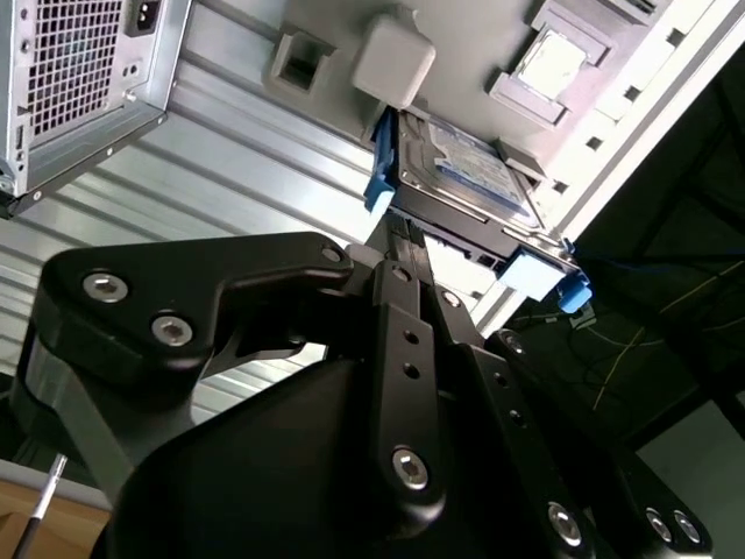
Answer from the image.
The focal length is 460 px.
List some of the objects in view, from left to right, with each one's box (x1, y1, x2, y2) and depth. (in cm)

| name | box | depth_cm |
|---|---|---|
| metal computer case | [0, 0, 191, 219] | 24.0 |
| gray plastic panel | [267, 0, 669, 165] | 30.1 |

